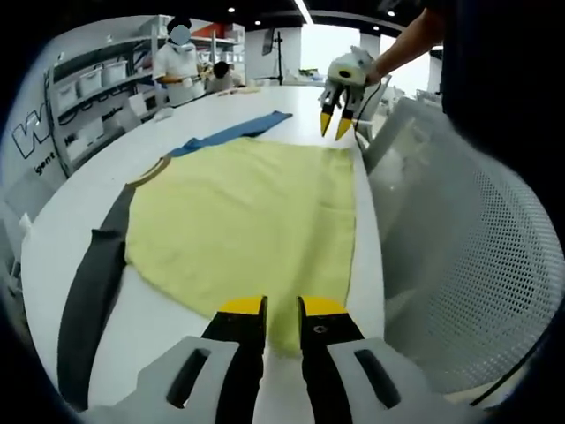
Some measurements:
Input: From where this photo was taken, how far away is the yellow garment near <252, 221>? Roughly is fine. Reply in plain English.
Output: Looks like 23 cm.
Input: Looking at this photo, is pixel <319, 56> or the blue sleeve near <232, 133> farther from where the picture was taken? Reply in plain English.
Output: Pixel <319, 56>, I'd say.
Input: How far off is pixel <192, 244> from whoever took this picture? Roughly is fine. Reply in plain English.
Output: 20 cm or so.
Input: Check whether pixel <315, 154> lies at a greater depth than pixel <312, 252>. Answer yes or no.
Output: yes
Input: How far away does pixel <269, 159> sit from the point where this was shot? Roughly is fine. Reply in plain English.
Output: About 35 cm from the camera.
